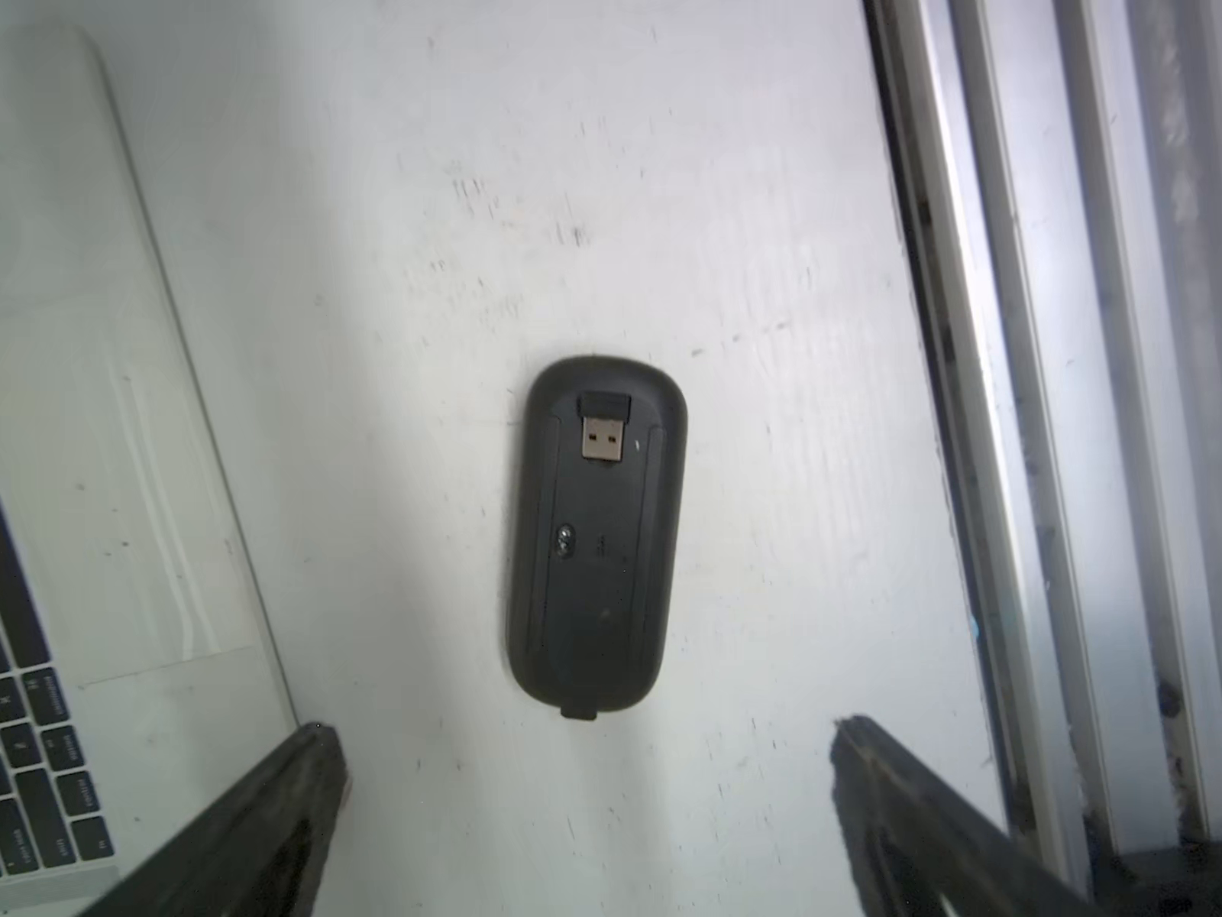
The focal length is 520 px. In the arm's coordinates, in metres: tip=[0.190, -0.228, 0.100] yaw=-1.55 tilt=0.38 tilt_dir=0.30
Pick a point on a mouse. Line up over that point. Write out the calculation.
Mouse: at (593, 538)
Going straight down, the gripper lands at: (612, 596)
Offset right in the image ≈ -0.006 m
Offset up in the image ≈ 0.017 m
Image right, in the arm's axes = (cos(yaw), sin(yaw)) = (cos(-1.55), sin(-1.55)) = (0.021, -1.000)
Image up, in the arm's axes = (-sin(yaw), cos(yaw)) = (1.000, 0.021)
Move = offset right × image right + offset up × image up = -0.006 × (0.021, -1.000) + 0.017 × (1.000, 0.021) = (0.017, 0.006) m
Target = tip + move = (0.190, -0.228) + (0.017, 0.006) = (0.207, -0.222) m
Length of the move = √(0.017² + 0.006²) = 0.018 m
Lined up to begin with (within 0.02 m)? 0.018 < 0.02, so yes
